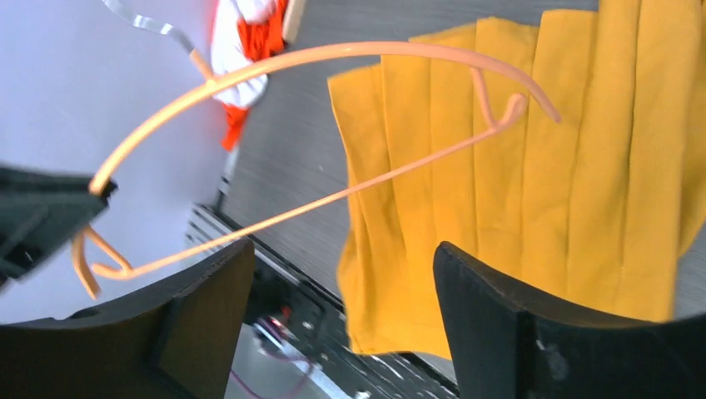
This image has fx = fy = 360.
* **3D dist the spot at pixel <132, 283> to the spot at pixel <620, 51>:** 86 cm.
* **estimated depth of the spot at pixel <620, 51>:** 32 cm.
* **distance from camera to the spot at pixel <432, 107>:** 43 cm.
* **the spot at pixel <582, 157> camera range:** 34 cm.
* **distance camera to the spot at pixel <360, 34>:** 55 cm.
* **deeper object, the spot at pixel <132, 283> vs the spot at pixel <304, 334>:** The spot at pixel <132, 283>.
